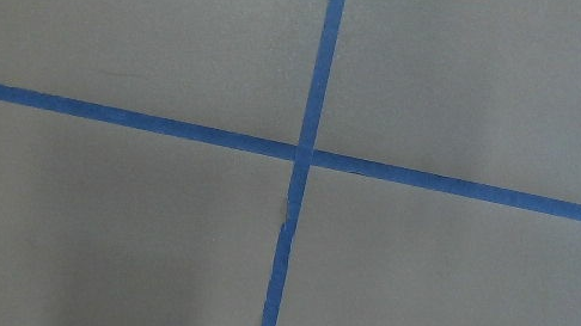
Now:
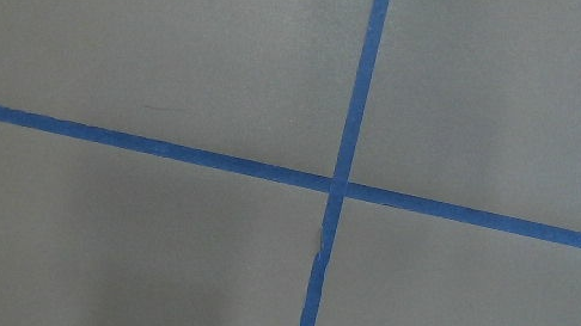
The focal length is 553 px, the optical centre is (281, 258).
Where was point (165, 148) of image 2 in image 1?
[123, 116]
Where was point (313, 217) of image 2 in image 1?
[279, 187]
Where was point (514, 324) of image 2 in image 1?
[485, 293]
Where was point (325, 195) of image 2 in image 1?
[290, 163]
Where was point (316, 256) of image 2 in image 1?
[282, 226]
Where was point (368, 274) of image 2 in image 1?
[336, 244]
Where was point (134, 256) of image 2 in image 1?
[93, 229]
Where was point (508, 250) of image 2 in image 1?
[478, 217]
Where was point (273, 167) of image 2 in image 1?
[236, 135]
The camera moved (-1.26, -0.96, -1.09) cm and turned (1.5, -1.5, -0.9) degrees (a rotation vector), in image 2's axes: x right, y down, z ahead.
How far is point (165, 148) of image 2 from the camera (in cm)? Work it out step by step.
Match in image 1: (123, 116)
Lens distortion: small
Corrected for the turn = (123, 116) rotated by (-1.5, 1.5, 0.9) degrees = (142, 130)
Parallax in x = 142 - 165 = -23 px
Pixels from centre = 142 - 281 = -139 px
Depth = (focal length × move right - pixels from centre × move ahead) / parallax = (553 × (-1.26) - (-139) × (-1.09)) / (-23) = (-696.78 - 151.51) / (-23) = -848.29 / (-23) = 36.9 cm
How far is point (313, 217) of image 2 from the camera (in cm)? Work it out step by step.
Match in image 1: (279, 187)
Lens distortion: small
Corrected for the turn = (279, 187) rotated by (-1.5, 1.5, 0.9) degrees = (294, 202)
Parallax in x = 294 - 313 = -19 px
Pixels from centre = 294 - 281 = 13 px
Depth = (focal length × move right - pixels from centre × move ahead) / parallax = (553 × (-1.26) - 13 × (-1.09)) / (-19) = (-696.78 - (-14.17)) / (-19) = -682.61 / (-19) = 35.9 cm
